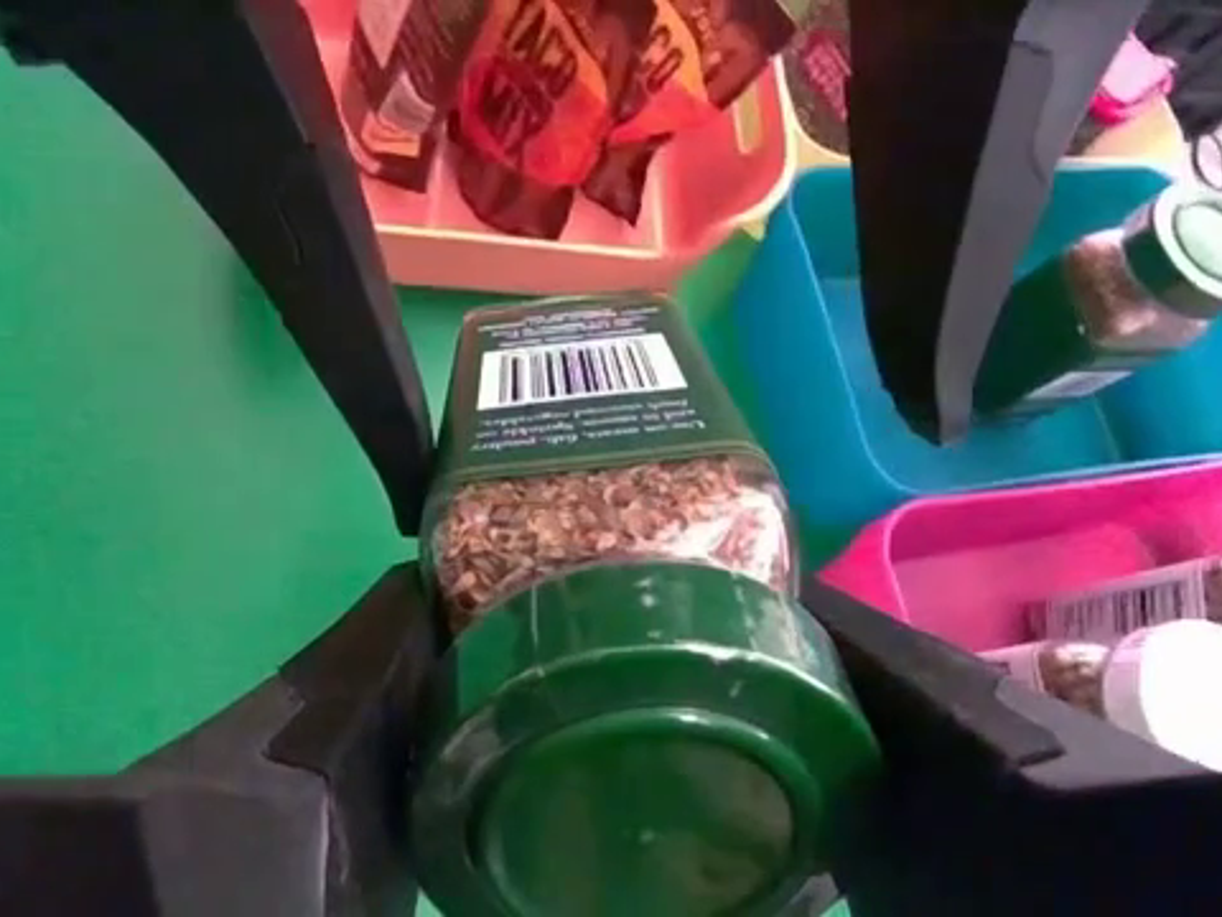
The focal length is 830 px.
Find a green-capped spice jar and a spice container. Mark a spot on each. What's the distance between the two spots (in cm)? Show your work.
Green-capped spice jar: at (653, 760), depth ≈ 6.9 cm
Spice container: at (1116, 304), depth ≈ 28.4 cm
Difference in the image plane ≈ 20.7 cm
Depth difference = 28.4 - 6.9 = 21.5 cm
Distance = √(difference in the image plane² + depth difference²) = √(20.7² + 21.5²) = 29.8 cm
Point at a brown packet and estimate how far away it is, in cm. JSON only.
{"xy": [714, 42], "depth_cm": 25.4}
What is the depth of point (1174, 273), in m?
0.264
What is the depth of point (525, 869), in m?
0.074
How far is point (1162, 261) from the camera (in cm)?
26.6
